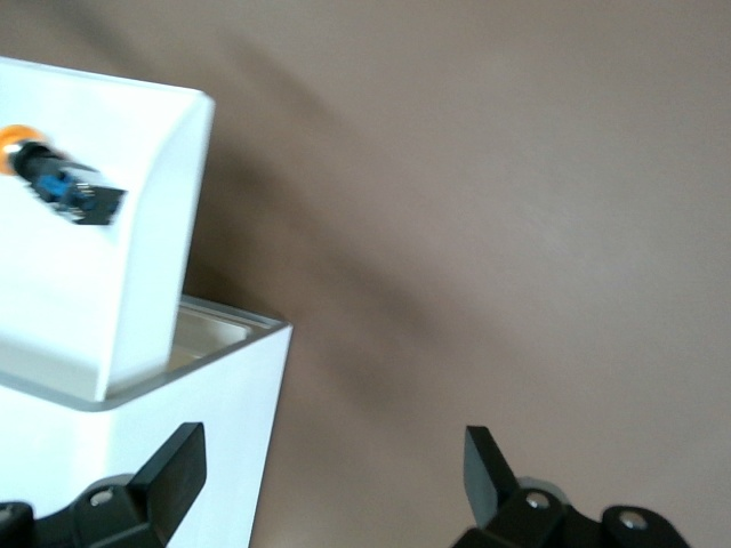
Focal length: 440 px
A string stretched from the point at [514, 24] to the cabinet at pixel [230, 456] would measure 51.7 centimetres.
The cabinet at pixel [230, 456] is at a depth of 44.2 centimetres.
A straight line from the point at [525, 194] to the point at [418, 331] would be 18.2 centimetres long.
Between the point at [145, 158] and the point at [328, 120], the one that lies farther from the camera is the point at [328, 120].
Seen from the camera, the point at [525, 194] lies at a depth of 44.7 centimetres.
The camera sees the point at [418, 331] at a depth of 48.7 centimetres.
